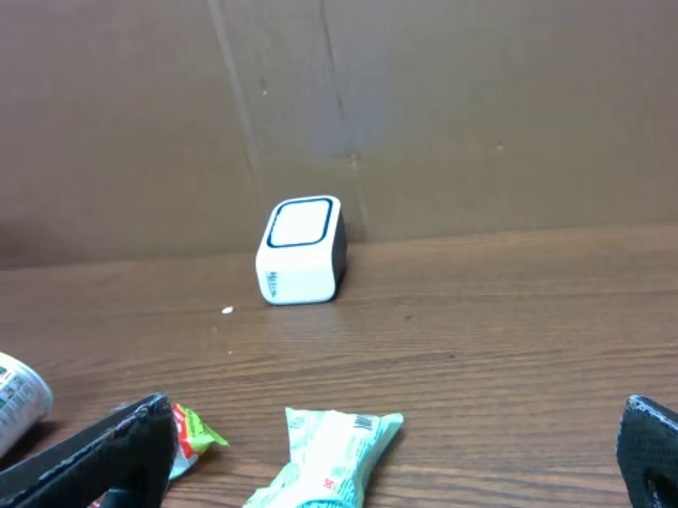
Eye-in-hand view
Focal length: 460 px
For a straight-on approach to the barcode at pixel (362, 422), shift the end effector 22 millimeters left and 155 millimeters down.
